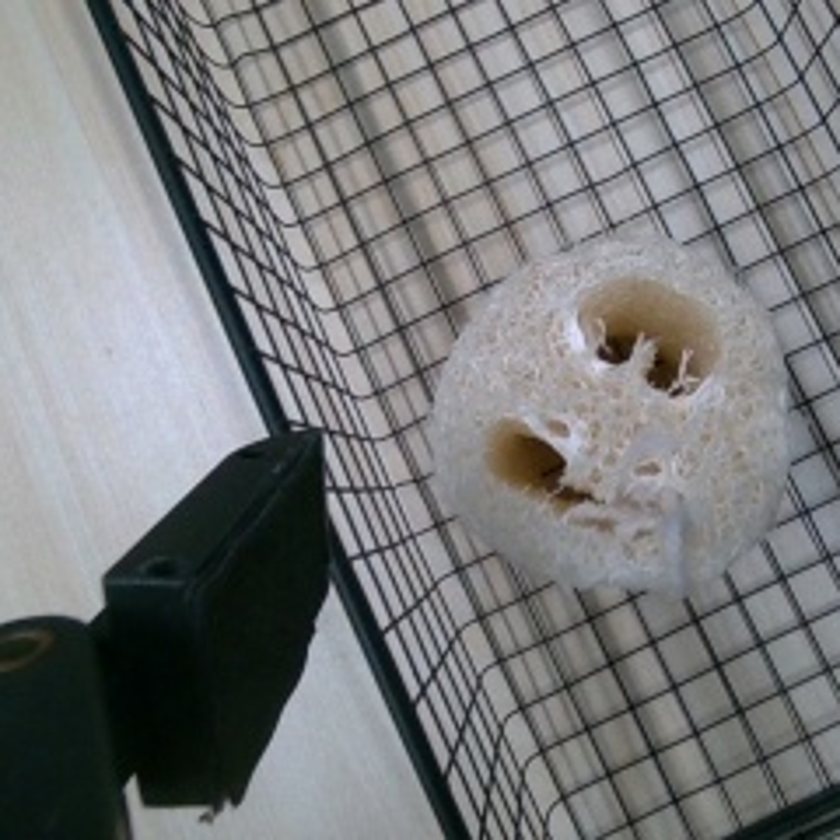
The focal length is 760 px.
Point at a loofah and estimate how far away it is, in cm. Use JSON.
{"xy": [610, 411], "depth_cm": 12.3}
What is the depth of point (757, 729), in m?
0.196
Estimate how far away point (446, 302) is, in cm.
20.8
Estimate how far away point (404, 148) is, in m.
0.212
